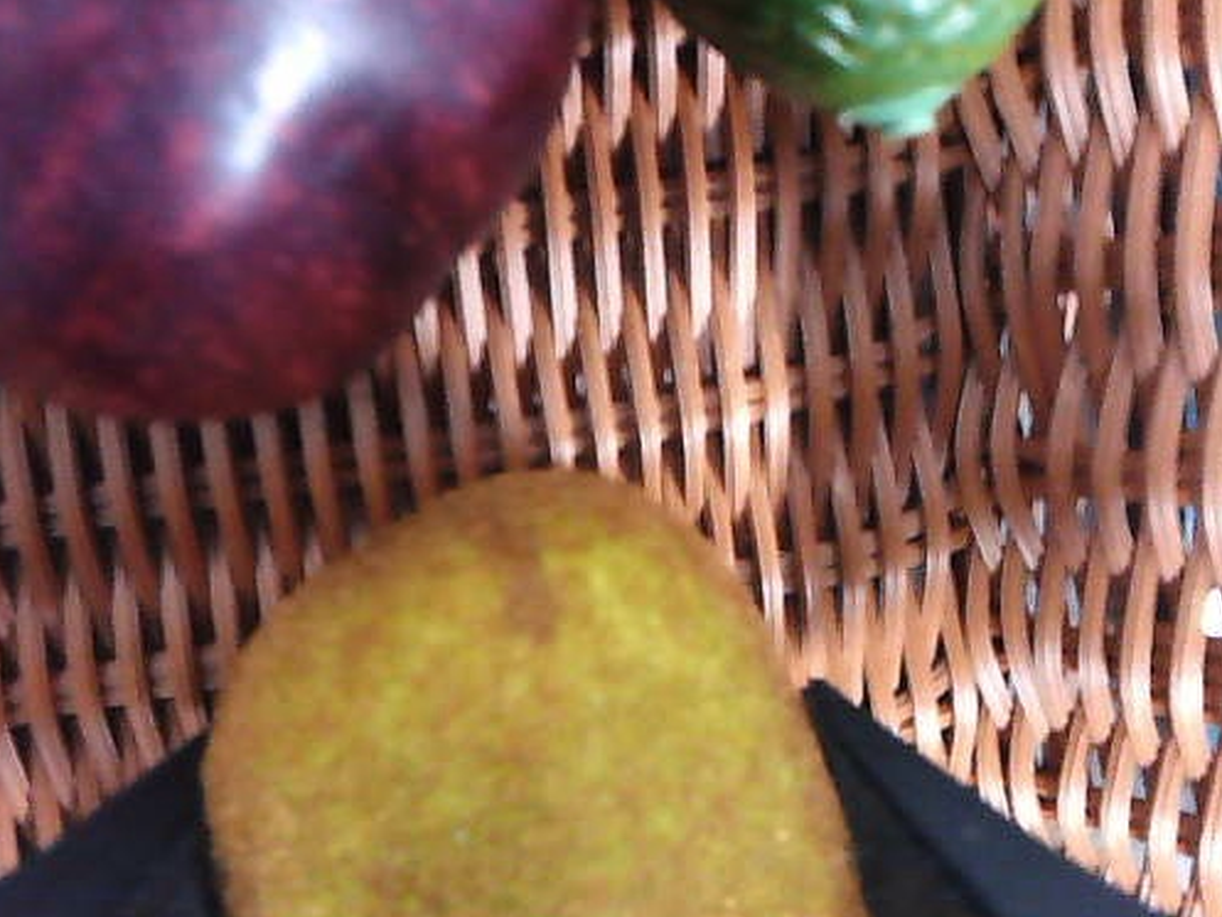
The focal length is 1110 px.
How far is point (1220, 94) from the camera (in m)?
0.099
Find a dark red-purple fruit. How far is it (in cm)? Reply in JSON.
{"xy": [161, 126], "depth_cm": 6.2}
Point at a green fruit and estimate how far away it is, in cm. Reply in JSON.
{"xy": [520, 797], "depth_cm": 8.1}
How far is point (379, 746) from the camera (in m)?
0.085
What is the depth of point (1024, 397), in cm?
12.6
